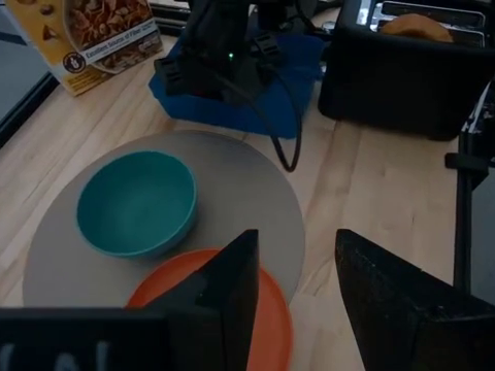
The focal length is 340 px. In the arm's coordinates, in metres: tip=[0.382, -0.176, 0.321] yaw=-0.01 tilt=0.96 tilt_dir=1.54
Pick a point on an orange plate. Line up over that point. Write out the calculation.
Orange plate: at (270, 355)
Where the gripper would land: (273, 369)
Gap right in the image ≈ -0.004 m
Gap up in the image ≈ 0.013 m
Image right, in the arm's axes = (cos(yaw), sin(yaw)) = (cos(-0.01), sin(-0.01)) = (1.000, -0.010)
Image up, in the arm's axes = (-sin(yaw), cos(yaw)) = (0.010, 1.000)
Move = gap right × image right + gap up × image up = -0.004 × (1.000, -0.010) + 0.013 × (0.010, 1.000) = (-0.004, 0.013) m
Goal = tip + move = (0.382, -0.176) + (-0.004, 0.013) = (0.378, -0.163) m
Distance to move = √((-0.004)² + 0.013²) = 0.014 m
Lined up to begin with (within 0.02 m)? 0.014 < 0.02, so yes
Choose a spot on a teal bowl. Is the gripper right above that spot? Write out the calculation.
Teal bowl: at (137, 200)
Where the gripper would land: (273, 369)
Gap right in the image ≈ -0.192 m
Gap up in the image ≈ 0.211 m
Image right, in the arm's axes = (cos(yaw), sin(yaw)) = (cos(-0.01), sin(-0.01)) = (1.000, -0.010)
Image up, in the arm's axes = (-sin(yaw), cos(yaw)) = (0.010, 1.000)
Move = gap right × image right + gap up × image up = -0.192 × (1.000, -0.010) + 0.211 × (0.010, 1.000) = (-0.190, 0.213) m
Goal = tip + move = (0.382, -0.176) + (-0.190, 0.213) = (0.192, 0.037) m
Distance to move = √((-0.190)² + 0.213²) = 0.285 m
Lined up (within 0.02 m)? 0.285 ≥ 0.02, so no
